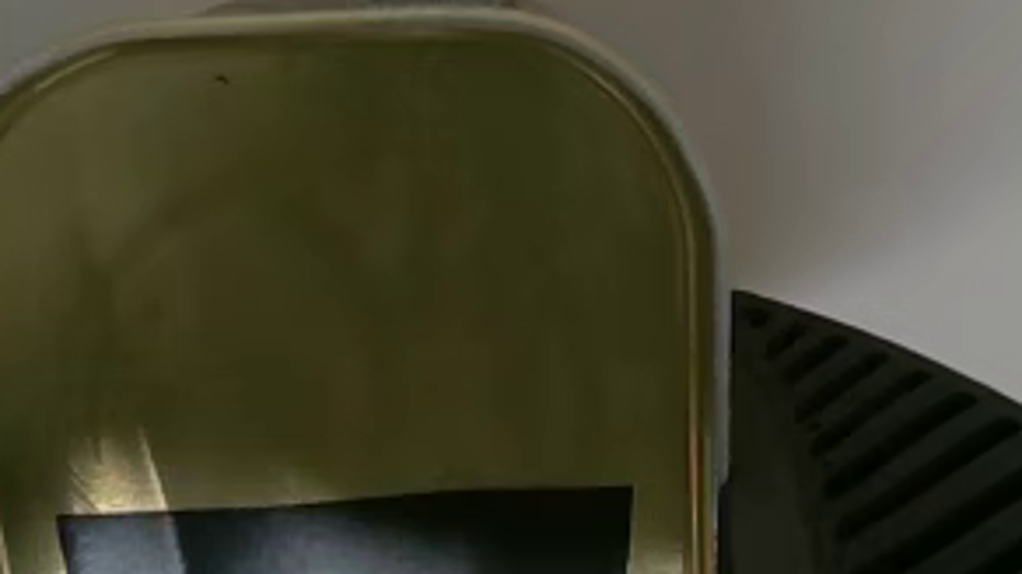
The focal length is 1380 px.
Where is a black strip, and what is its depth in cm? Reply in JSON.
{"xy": [547, 547], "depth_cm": 9.5}
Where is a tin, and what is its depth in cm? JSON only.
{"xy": [323, 313], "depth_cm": 9.2}
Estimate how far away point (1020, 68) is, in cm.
13.8
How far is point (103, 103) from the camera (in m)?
0.09
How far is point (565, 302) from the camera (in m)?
0.09
